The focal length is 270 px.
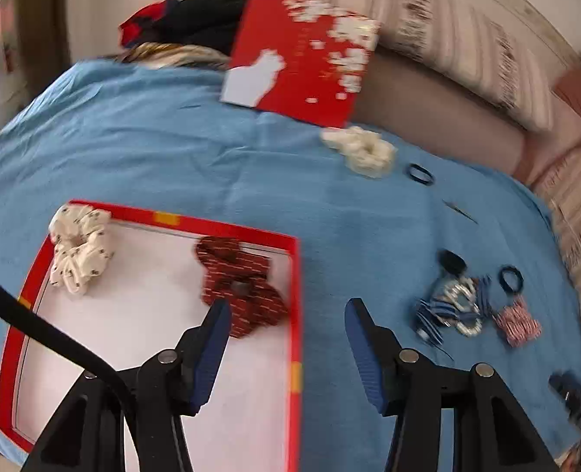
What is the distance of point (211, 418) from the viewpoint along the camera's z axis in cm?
16.9

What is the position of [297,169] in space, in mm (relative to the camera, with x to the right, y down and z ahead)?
(10, -93, 366)

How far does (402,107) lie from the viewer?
19.93 inches

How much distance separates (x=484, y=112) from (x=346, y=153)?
443 mm

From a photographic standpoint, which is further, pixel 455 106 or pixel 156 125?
pixel 455 106

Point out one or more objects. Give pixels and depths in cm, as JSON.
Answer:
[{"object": "red-rimmed tray", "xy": [296, 292], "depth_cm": 23.4}]

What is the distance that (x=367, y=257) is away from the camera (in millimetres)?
304

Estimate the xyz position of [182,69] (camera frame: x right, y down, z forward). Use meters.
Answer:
(-0.233, -0.358, 0.456)

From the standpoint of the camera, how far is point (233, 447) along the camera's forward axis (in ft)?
0.519

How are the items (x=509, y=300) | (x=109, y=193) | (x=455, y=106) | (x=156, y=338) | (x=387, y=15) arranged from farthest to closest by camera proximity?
(x=455, y=106) > (x=387, y=15) > (x=509, y=300) > (x=109, y=193) > (x=156, y=338)

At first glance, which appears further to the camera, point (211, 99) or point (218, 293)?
point (211, 99)

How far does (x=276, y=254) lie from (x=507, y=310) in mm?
342

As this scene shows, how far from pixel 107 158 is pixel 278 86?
308mm

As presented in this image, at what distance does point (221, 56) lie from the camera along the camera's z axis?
1.584ft

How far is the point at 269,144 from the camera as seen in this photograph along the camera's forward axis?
388 millimetres

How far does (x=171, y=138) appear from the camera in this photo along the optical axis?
34.8 cm

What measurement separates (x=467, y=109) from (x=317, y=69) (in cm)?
38.5

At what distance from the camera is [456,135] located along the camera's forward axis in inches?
20.60
